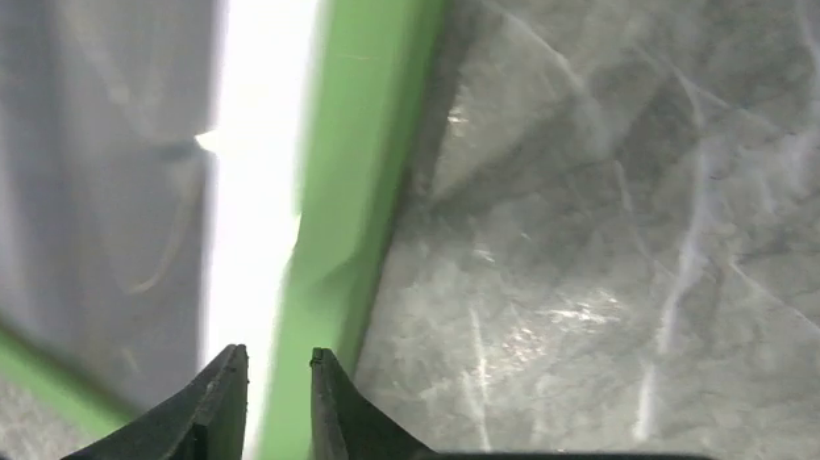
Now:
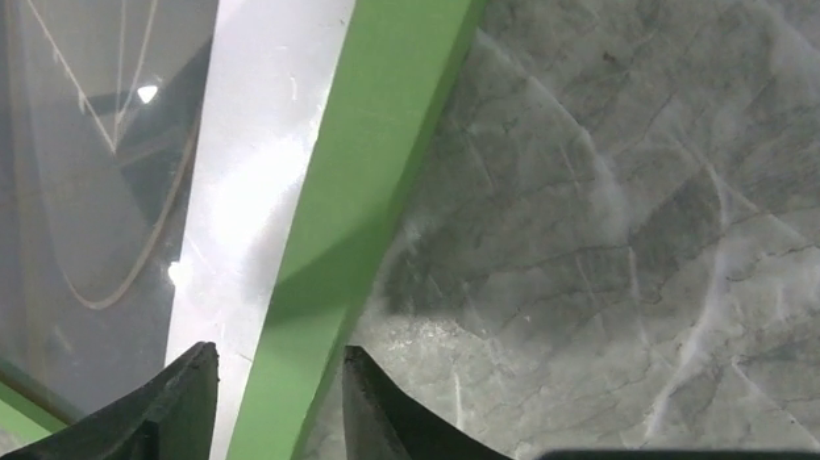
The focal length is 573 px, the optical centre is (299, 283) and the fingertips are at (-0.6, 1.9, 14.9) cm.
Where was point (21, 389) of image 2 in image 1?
[85, 382]
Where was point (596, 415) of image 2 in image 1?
[609, 336]
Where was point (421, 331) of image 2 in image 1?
[437, 270]
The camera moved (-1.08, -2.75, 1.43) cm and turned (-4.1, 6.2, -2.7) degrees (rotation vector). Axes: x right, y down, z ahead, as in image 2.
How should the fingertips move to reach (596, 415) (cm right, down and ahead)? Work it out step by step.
In image 1: (609, 336)
Lens distortion: small
Corrected for the turn = (609, 336) rotated by (4.1, -6.2, 2.7) degrees = (530, 306)
Shift in y = 306 - 415 = -109 px
Pixels from centre = 306 - 283 = 23 px
Depth = (focal length × move down - pixels from centre × move ahead) / shift = (573 × (-2.75) - 23 × 1.43) / (-109) = (-1575.75 - 32.89) / (-109) = -1608.64 / (-109) = 14.8 cm
Right of the camera = (x - centre x) × depth / focal length = (596 - 299) × 14.8 / 573 = 7.7 cm
Down from the camera = (y - centre y) × depth / focal length = (415 - 283) × 14.8 / 573 = 3.4 cm
From the fingertips = (right, down, depth) - fingertips = (7.7, 3.4, 14.8) - (-0.6, 1.9, 14.9) = (8.3, 1.5, -0.1) cm
Between the fingers? no
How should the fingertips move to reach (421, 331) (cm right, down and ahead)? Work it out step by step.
In image 1: (437, 270)
Lens distortion: small
Corrected for the turn = (437, 270) rotated by (4.1, -6.2, 2.7) degrees = (375, 234)
Shift in y = 234 - 331 = -97 px
Pixels from centre = 234 - 283 = -49 px
Depth = (focal length × move down - pixels from centre × move ahead) / shift = (573 × (-2.75) - (-49) × 1.43) / (-97) = (-1575.75 - (-70.07)) / (-97) = -1505.68 / (-97) = 15.5 cm
Right of the camera = (x - centre x) × depth / focal length = (421 - 299) × 15.5 / 573 = 3.3 cm
Down from the camera = (y - centre y) × depth / focal length = (331 - 283) × 15.5 / 573 = 1.3 cm
From the fingertips = (right, down, depth) - fingertips = (3.3, 1.3, 15.5) - (-0.6, 1.9, 14.9) = (3.9, -0.6, 0.6) cm
Between the fingers? maybe
